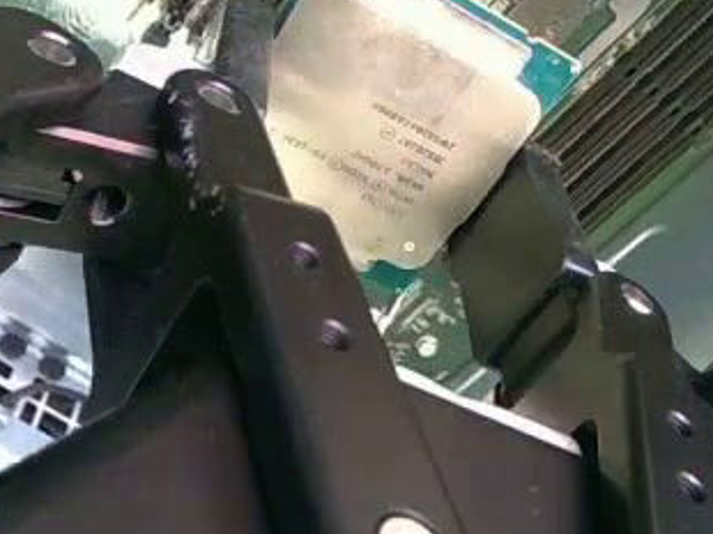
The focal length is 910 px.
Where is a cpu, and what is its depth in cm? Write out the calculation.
Position in the image: (415, 111)
Edge pixels: (271, 49), (495, 181)
Apparent size = sqrt((495 - 271)^2 + (181 - 49)^2) = 260 px
Real size: about 4.2 cm
Distance = focal length * real size / apparent size = 910 * 4.2 / 260 = 14.7 cm
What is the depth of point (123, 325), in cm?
10.2
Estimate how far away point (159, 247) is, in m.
0.107
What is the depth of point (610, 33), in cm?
27.0
